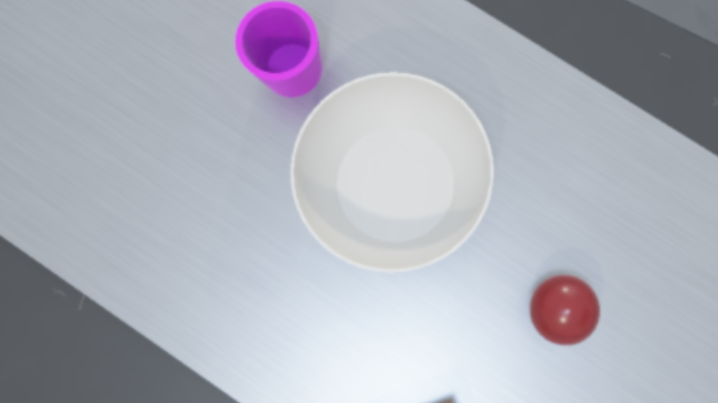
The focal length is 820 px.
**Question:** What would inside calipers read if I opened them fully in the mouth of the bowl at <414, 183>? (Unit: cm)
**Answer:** 11.5 cm

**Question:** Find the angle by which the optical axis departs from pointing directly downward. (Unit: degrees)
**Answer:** 9 deg

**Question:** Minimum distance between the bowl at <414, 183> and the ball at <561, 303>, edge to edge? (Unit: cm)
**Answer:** 5.5 cm

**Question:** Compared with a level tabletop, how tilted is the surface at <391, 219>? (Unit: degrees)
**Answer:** 0 deg

